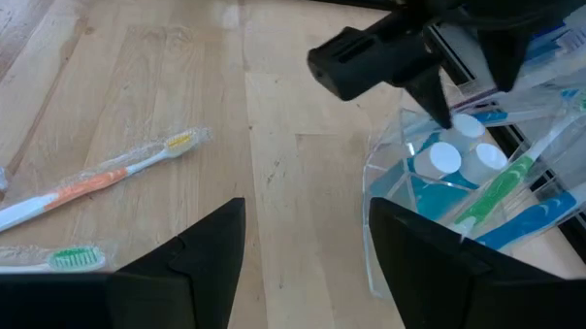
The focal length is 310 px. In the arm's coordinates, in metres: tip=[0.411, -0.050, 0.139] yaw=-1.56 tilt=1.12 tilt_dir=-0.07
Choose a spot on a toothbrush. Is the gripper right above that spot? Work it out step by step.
Toothbrush: pixel (543, 213)
Spot straight below the gripper: (260, 323)
Gap right in the image: about 0.131 m
Gap up in the image: about 0.027 m
Image right, in the arm's axes = (cos(yaw), sin(yaw)) = (cos(-1.56), sin(-1.56)) = (0.011, -1.000)
Image up, in the arm's axes = (-sin(yaw), cos(yaw)) = (1.000, 0.011)
Move = gap right * image right + gap up * image up = 0.131 * (0.011, -1.000) + 0.027 * (1.000, 0.011) = (0.028, -0.131) m
New position = tip + move = (0.411, -0.050) + (0.028, -0.131) = (0.439, -0.181) m
Distance to move = sqrt(0.028^2 + (-0.131)^2) = 0.134 m
Lined up (within 0.02 m)? 0.134 >= 0.02, so no
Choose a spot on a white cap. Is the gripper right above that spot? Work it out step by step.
White cap: pixel (438, 160)
Spot straight below the gripper: (260, 323)
Gap right in the image: about 0.107 m
Gap up in the image: about 0.082 m
Image right, in the arm's axes = (cos(yaw), sin(yaw)) = (cos(-1.56), sin(-1.56)) = (0.011, -1.000)
Image up, in the arm's axes = (-sin(yaw), cos(yaw)) = (1.000, 0.011)
Move = gap right * image right + gap up * image up = 0.107 * (0.011, -1.000) + 0.082 * (1.000, 0.011) = (0.083, -0.106) m
New position = tip + move = (0.411, -0.050) + (0.083, -0.106) = (0.494, -0.156) m
Distance to move = sqrt(0.083^2 + (-0.106)^2) = 0.135 m
Lined up (within 0.02 m)? 0.135 >= 0.02, so no
